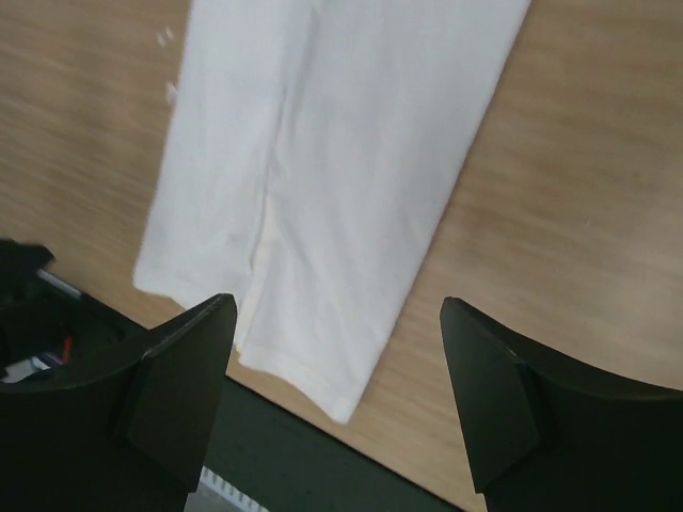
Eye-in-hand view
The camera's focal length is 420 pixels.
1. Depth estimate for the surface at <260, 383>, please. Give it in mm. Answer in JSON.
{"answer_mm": 363}
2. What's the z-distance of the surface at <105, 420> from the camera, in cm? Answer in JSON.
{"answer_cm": 7.0}
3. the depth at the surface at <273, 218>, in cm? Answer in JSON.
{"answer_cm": 32.3}
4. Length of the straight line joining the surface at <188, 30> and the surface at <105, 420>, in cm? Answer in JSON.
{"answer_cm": 33.4}
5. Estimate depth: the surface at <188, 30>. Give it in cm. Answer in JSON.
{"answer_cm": 32.2}
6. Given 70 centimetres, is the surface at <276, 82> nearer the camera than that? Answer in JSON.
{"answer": true}
